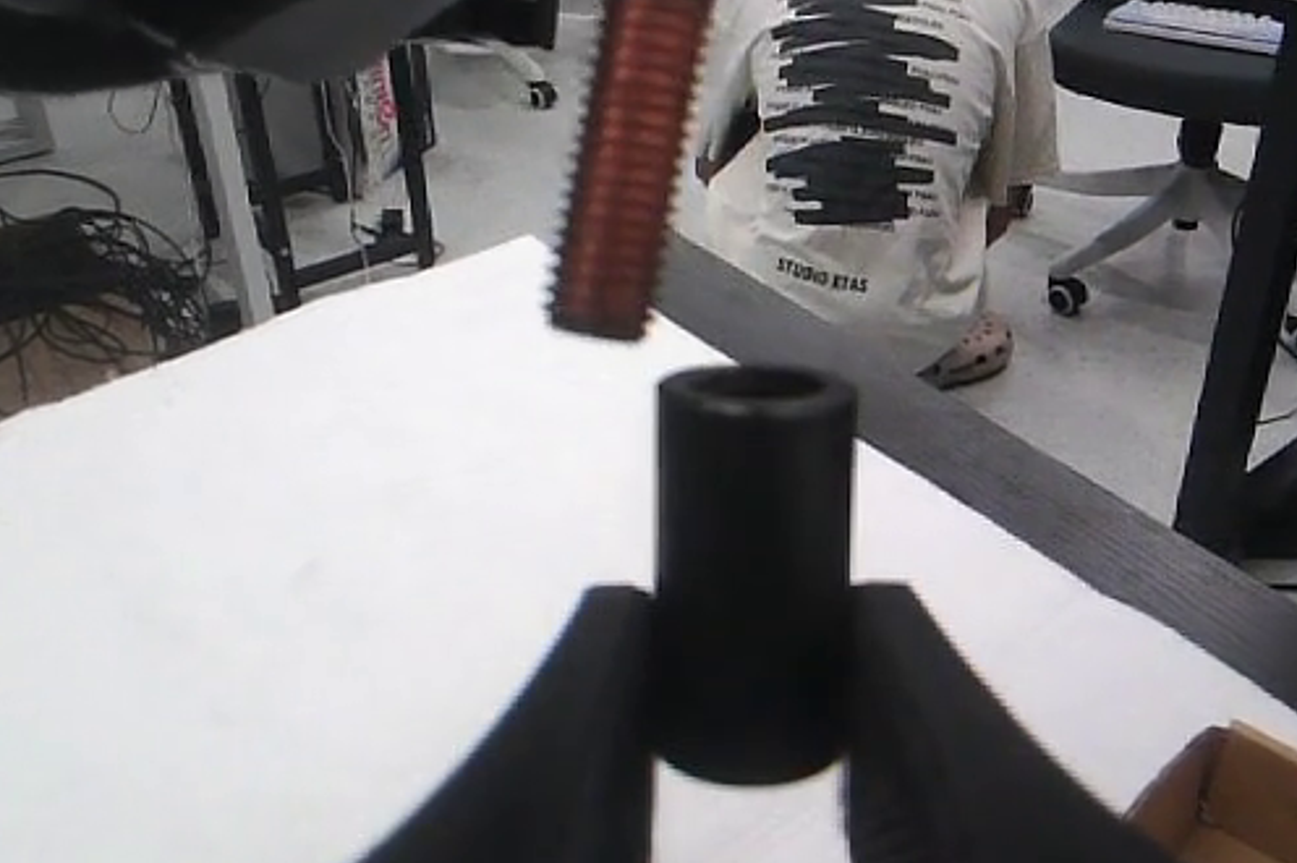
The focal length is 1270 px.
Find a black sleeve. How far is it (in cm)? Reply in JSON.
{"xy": [751, 545], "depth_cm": 10.9}
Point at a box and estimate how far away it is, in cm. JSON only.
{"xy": [1269, 840], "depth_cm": 41.4}
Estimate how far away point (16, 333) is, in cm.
172.7
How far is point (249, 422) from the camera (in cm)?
61.8
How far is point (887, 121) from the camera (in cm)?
154.9
